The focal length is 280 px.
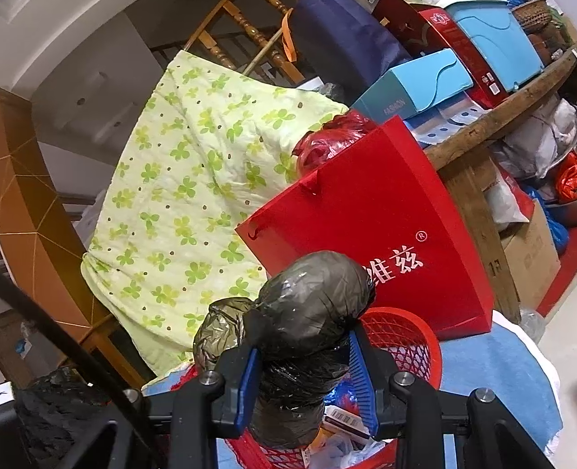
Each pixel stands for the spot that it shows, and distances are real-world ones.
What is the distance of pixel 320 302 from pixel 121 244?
139.7 centimetres

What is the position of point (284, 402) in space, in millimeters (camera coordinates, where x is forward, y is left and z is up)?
(112, 3, -77)

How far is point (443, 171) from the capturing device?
490 mm

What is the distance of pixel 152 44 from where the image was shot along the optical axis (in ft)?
10.027

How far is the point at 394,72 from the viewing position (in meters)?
0.457

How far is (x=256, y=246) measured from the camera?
0.462m

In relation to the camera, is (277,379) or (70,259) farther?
(70,259)

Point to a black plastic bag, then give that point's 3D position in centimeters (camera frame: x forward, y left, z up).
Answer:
(316, 295), at (11.0, -1.1, -2.5)

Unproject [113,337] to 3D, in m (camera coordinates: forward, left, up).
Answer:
(1.107, 0.879, -0.490)

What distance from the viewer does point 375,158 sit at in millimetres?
280

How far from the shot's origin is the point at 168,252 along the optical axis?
1.209 metres

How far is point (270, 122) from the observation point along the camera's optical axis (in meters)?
0.769

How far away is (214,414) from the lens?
6.3 cm

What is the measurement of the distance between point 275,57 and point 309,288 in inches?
61.52

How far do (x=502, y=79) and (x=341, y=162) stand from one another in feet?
2.214

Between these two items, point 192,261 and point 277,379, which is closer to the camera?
point 277,379

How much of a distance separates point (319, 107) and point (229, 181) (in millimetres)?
434

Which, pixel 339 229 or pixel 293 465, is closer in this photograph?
pixel 293 465
